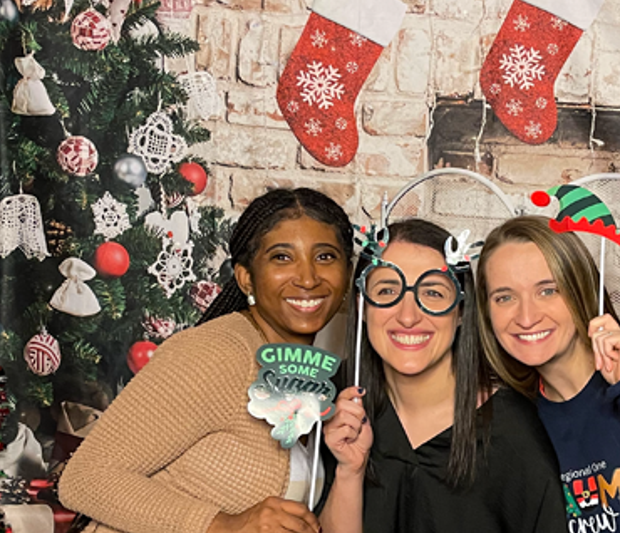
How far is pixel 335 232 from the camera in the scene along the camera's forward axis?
2268 millimetres

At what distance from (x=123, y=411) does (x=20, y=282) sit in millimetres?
944

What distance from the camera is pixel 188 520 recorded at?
77.4 inches

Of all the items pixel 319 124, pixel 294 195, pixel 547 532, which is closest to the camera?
pixel 547 532

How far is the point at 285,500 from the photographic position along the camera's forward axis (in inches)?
80.8

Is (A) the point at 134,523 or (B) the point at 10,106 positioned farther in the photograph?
(B) the point at 10,106

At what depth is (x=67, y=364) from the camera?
9.43 ft

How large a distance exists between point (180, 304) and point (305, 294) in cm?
75

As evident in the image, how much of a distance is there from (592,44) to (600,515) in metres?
1.32

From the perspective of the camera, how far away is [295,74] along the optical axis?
278 cm

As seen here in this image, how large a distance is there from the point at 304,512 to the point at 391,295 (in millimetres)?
467

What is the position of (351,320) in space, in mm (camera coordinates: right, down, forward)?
(90, 118, 2205)

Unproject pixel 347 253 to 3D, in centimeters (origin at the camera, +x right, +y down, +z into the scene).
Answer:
(9, -3, 229)

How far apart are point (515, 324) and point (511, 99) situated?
3.06 ft

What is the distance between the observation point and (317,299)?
2198mm

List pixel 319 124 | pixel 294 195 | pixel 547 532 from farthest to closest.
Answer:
pixel 319 124 → pixel 294 195 → pixel 547 532

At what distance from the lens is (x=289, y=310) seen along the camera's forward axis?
7.18 feet

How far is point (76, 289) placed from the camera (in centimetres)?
287

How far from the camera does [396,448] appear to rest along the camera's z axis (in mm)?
2086

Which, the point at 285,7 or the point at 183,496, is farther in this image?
the point at 285,7

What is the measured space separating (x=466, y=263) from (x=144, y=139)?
1120 millimetres

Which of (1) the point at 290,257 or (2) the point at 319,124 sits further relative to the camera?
(2) the point at 319,124

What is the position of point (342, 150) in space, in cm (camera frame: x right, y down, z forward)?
(9, -31, 278)
